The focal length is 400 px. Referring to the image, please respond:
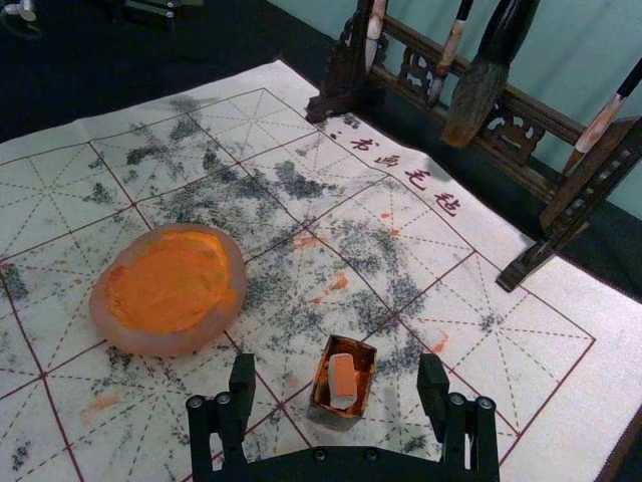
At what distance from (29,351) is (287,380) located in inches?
6.14

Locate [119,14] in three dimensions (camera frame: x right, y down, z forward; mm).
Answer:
(-158, -180, 310)

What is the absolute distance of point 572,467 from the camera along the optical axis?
218mm

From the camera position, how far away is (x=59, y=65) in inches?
17.49

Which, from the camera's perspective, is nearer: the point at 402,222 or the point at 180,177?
the point at 402,222

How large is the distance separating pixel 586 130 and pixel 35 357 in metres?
0.36

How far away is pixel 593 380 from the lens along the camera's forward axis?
0.25 meters

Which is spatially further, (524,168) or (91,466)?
(524,168)

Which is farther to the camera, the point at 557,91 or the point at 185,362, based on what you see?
the point at 557,91

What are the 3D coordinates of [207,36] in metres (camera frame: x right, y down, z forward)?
(-0.150, -0.275, 0.528)

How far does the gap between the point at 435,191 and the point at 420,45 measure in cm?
12.3

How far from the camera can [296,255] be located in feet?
0.98

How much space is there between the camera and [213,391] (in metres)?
0.23

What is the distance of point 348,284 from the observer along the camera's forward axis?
28.1 cm

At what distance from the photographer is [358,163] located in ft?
1.24

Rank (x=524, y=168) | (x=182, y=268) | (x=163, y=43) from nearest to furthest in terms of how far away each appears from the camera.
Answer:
1. (x=182, y=268)
2. (x=524, y=168)
3. (x=163, y=43)

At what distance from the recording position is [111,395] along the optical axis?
0.22m

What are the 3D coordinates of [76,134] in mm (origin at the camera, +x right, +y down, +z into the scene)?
(-228, -101, 369)

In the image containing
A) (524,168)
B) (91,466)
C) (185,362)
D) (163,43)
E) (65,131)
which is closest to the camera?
(91,466)

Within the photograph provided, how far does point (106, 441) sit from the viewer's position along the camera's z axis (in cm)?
20.8

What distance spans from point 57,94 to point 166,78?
0.11 metres

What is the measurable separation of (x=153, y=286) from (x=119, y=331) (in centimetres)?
3.6

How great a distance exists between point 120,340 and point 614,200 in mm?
430
